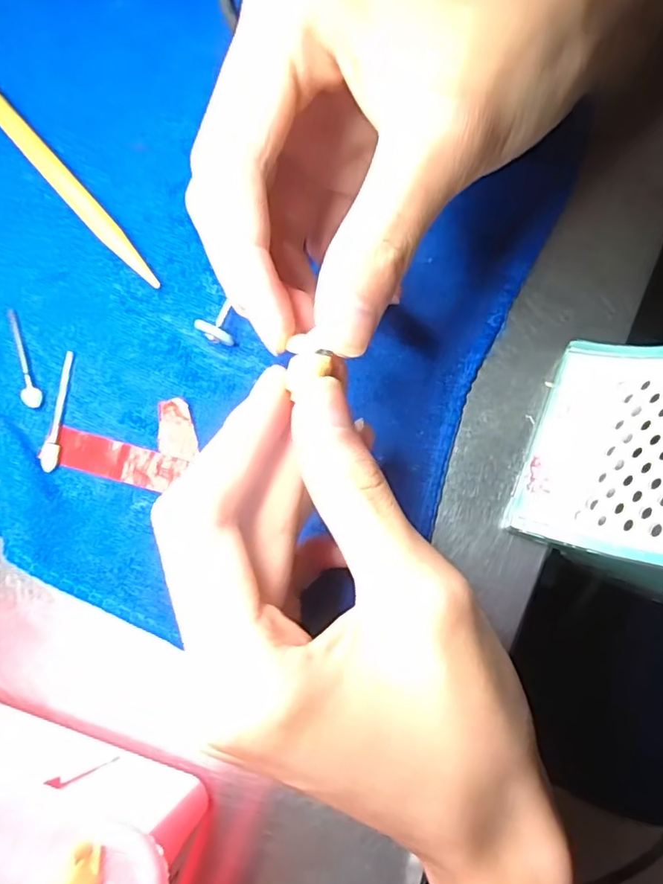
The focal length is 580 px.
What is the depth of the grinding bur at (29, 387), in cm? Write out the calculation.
Edges: (7, 312), (39, 408)
True size ≈ 3.9 cm
Size in pixels = sqrt((39 - 7)^2 + (408 - 312)^2) = 101 px
Distance from the camera = focal length * true size / size in pixels = 580 * 3.9 / 101 = 22.4 cm
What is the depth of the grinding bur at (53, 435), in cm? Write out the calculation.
Edges: (66, 351), (48, 472)
True size ≈ 4.6 cm
Size in pixels = sqrt((66 - 48)^2 + (472 - 351)^2) = 122 px
Distance from the camera = focal length * true size / size in pixels = 580 * 4.6 / 122 = 21.9 cm
